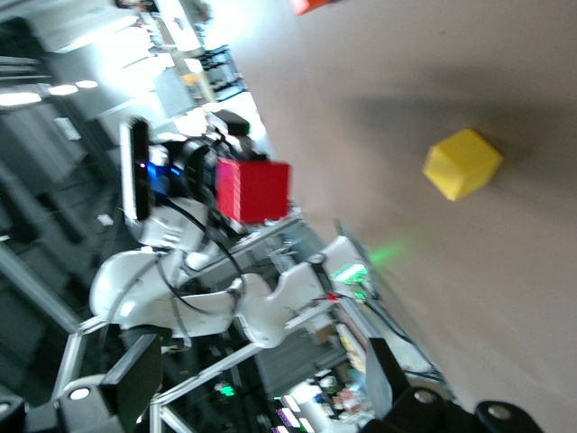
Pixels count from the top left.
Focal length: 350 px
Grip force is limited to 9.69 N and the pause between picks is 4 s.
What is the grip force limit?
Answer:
9.69 N
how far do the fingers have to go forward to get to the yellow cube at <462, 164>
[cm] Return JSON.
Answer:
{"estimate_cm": 20.2}
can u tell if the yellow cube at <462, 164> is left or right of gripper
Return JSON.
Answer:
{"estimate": "right"}
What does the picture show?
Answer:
A tilted wrist-camera view shows a white robot arm holding a red block beside a surface with a yellow cube on it.
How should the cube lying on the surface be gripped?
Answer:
Gently, by two opposite sides.
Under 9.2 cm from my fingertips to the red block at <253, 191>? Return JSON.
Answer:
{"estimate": false}
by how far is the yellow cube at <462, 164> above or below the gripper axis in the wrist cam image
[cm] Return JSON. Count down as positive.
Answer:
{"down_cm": -9.2}
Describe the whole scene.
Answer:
A white robot arm with black cables holds a red block near a plain, brownish-grey surface. A yellow cube rests on that surface, and part of an orange-red object shows at the top edge. The background is a blurry indoor space with metal framing and bright lights.
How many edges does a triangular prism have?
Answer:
Nine
